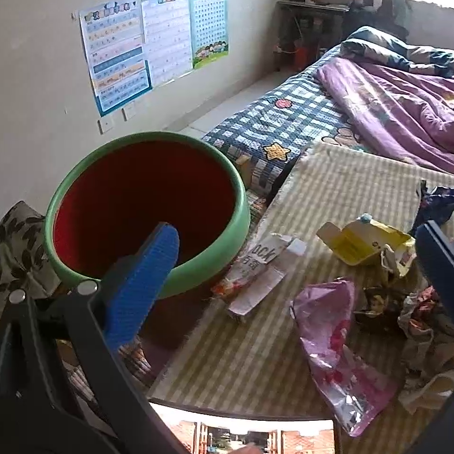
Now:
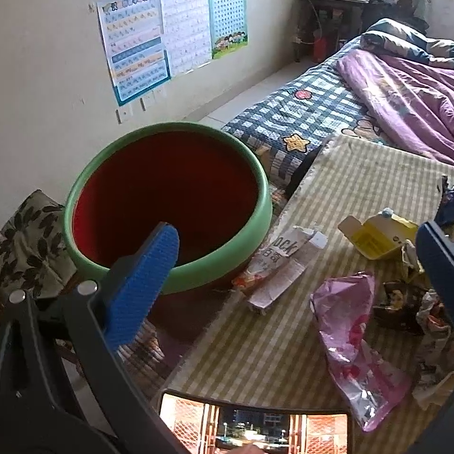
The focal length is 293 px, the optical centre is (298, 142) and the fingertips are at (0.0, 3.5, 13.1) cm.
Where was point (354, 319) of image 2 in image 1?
[335, 325]
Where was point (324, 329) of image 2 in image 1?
[304, 336]
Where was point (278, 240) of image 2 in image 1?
[256, 248]
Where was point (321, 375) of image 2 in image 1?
[305, 382]
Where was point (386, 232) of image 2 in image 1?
[365, 238]
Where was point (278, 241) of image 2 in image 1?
[256, 248]
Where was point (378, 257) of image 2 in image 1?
[358, 263]
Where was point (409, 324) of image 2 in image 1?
[391, 329]
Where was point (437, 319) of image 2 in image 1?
[419, 322]
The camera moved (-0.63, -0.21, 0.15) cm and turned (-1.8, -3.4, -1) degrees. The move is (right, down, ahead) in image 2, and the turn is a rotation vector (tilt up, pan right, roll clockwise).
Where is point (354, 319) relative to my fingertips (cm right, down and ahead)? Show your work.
Match in image 1: (335, 325)
Lens distortion: too large to triangulate
Depth by eye ≈ 21.1 cm
Right of the camera ≈ 4.7 cm
Down from the camera ≈ 14.9 cm
Offset = (right, down, depth) − fingertips = (4.7, 14.9, 21.1) − (0.0, 3.5, 13.1) = (4.7, 11.4, 8.0) cm
Would the fingertips close on that exact spot? no
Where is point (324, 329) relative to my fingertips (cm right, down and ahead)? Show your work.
Match in image 1: (304, 336)
Lens distortion: too large to triangulate
Depth by eye ≈ 20.7 cm
Right of the camera ≈ 2.1 cm
Down from the camera ≈ 15.6 cm
Offset = (right, down, depth) − fingertips = (2.1, 15.6, 20.7) − (0.0, 3.5, 13.1) = (2.1, 12.1, 7.6) cm
Would the fingertips close on that exact spot? no
